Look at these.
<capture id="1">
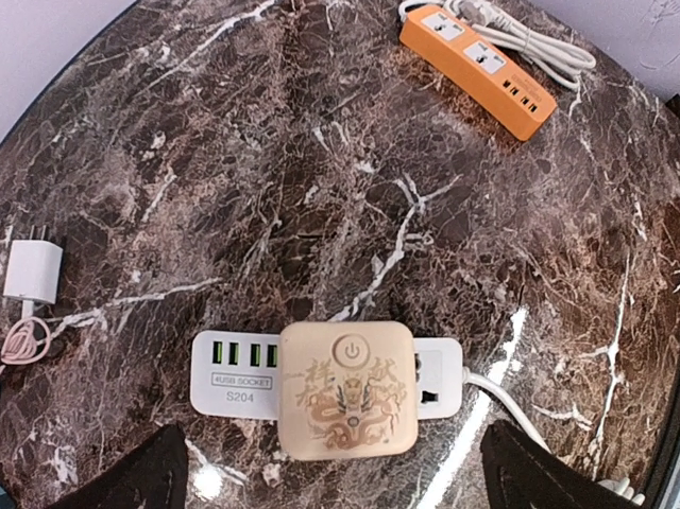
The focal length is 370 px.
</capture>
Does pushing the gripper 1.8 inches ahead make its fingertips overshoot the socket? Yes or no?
No

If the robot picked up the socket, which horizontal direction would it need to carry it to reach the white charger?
Left

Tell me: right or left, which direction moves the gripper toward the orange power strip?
Right

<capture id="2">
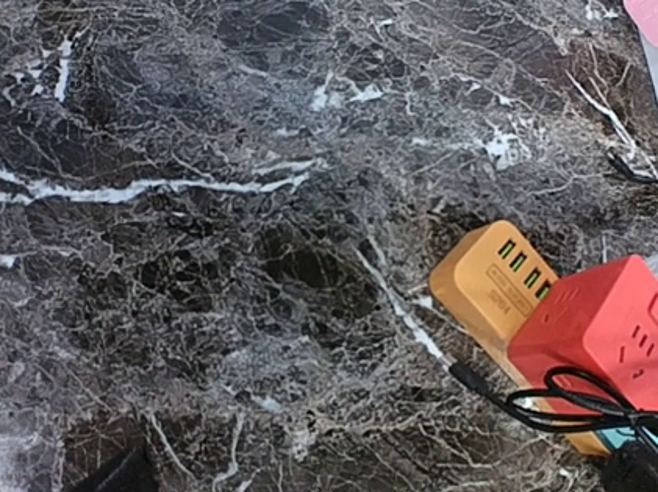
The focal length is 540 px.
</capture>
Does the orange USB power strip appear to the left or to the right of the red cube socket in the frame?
Left

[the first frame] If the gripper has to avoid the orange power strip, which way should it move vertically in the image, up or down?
Down

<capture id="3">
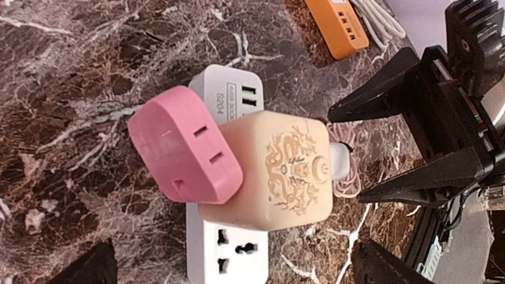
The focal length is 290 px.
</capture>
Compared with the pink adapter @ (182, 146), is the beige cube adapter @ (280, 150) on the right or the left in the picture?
Right

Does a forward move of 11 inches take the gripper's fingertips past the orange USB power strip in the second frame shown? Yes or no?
Yes

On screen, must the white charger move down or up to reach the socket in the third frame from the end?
Down

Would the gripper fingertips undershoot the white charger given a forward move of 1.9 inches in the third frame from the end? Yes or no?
Yes

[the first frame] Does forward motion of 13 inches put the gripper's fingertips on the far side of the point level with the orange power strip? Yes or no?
Yes

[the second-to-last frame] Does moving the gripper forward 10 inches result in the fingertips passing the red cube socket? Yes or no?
Yes

